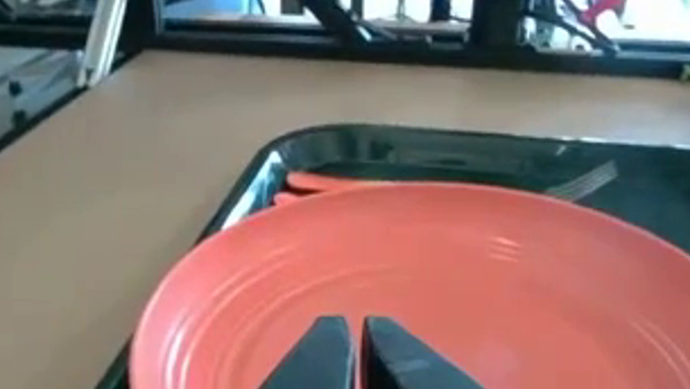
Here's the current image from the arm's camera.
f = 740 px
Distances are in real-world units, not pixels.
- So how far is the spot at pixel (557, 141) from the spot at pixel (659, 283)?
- ~19cm
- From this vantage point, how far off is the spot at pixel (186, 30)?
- ~80cm
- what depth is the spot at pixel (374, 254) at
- ~37cm
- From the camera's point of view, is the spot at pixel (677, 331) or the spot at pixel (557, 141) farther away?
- The spot at pixel (557, 141)
